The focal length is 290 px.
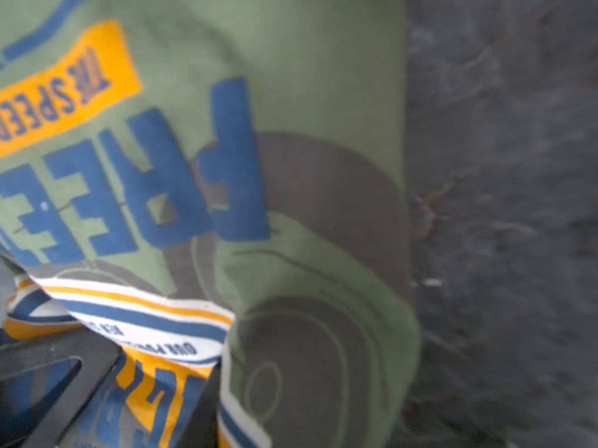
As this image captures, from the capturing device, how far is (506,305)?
7.0 cm

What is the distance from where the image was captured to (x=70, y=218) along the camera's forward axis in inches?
2.64

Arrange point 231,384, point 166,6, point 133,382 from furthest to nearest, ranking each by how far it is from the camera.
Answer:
point 133,382, point 231,384, point 166,6

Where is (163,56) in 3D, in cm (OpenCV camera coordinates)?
(-2.3, -2.7, 4.6)

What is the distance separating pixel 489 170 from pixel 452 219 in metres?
0.012

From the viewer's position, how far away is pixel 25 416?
107 millimetres

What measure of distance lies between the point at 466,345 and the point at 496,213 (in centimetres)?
3.1

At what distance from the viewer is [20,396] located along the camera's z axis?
107mm

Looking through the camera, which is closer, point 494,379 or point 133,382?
point 494,379

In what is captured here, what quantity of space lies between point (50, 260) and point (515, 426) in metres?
0.132

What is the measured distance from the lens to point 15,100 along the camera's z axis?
0.174 feet

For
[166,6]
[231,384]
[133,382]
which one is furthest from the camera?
[133,382]

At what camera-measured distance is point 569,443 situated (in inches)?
2.82

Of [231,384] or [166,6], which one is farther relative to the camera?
[231,384]

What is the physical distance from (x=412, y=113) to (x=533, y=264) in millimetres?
39

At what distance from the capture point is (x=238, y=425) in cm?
6.1

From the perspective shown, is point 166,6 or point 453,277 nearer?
point 166,6

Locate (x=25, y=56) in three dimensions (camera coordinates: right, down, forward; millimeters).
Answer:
(-54, -31, 49)

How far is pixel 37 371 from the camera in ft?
0.357

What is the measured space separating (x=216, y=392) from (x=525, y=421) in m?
0.072

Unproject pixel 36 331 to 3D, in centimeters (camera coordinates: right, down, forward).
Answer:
(-10.7, 4.1, 10.7)

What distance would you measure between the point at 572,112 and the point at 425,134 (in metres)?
0.023

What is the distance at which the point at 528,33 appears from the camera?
5.8 cm
